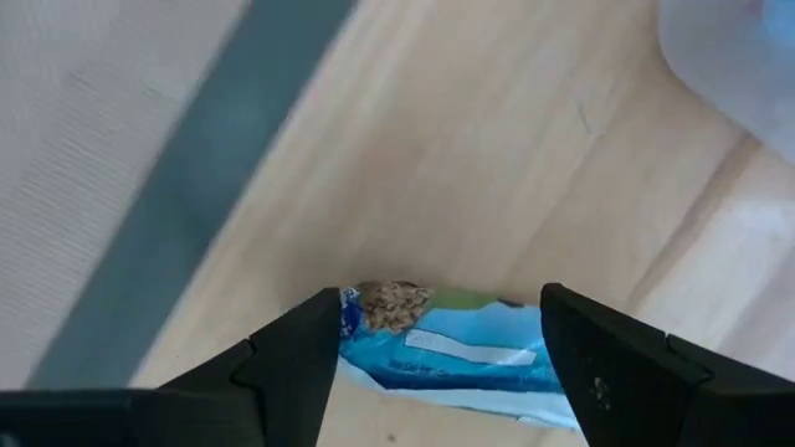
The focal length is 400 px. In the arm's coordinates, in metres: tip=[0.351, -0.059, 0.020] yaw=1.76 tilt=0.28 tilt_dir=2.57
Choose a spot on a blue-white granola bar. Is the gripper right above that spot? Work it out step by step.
Blue-white granola bar: at (447, 354)
Going straight down, the gripper lands at: (413, 270)
Gap right in the image ≈ 0.006 m
Gap up in the image ≈ -0.023 m
Image right, in the arm's axes = (cos(yaw), sin(yaw)) = (cos(1.76), sin(1.76)) = (-0.188, 0.982)
Image up, in the arm's axes = (-sin(yaw), cos(yaw)) = (-0.982, -0.188)
Move = gap right × image right + gap up × image up = 0.006 × (-0.188, 0.982) + (-0.023) × (-0.982, -0.188) = (0.021, 0.010) m
New position = tip + move = (0.351, -0.059) + (0.021, 0.010) = (0.372, -0.049) m
Length of the move = √(0.021² + 0.010²) = 0.023 m
Lined up (within 0.02 m)? 0.023 ≥ 0.02, so no
